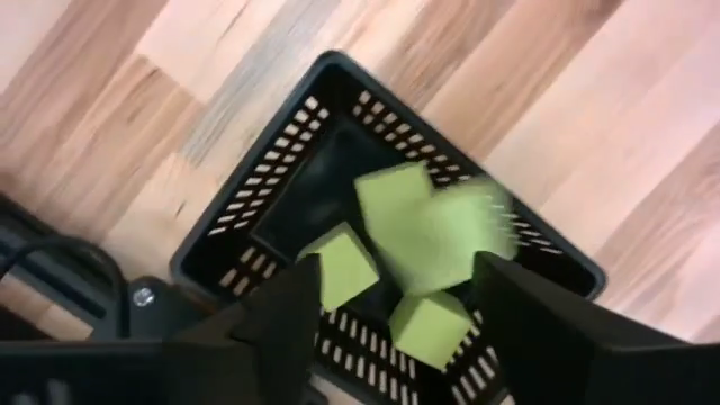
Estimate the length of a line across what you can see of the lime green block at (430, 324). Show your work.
True size ≈ 3.6 cm
Edges: (396, 308), (461, 340)
Apparent size = √((461 - 396)² + (340 - 308)²) = 72 px
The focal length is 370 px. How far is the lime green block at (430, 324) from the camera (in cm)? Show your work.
Depth = focal length × true size / apparent size = 370 × 3.6 / 72 = 18.5 cm
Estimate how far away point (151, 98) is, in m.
0.186
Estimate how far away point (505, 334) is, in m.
0.086
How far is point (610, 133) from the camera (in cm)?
20.4
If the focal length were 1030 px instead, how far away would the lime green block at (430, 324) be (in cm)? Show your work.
Depth = focal length × true size / apparent size = 1030 × 3.6 / 72 = 51.5 cm
